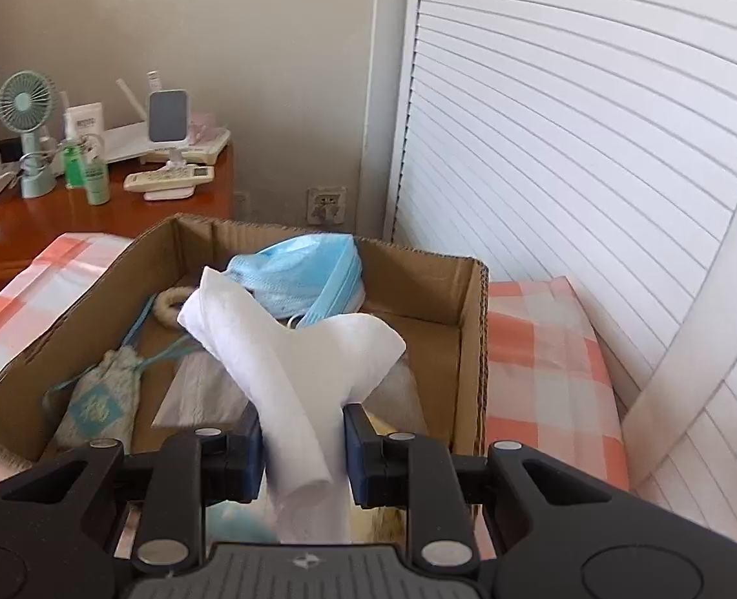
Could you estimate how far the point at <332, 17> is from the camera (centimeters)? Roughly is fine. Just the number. 80
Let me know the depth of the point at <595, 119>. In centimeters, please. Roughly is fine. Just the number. 40
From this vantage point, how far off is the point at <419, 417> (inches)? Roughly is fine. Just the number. 11
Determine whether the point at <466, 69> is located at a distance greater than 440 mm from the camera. yes
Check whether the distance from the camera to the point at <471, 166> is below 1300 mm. yes
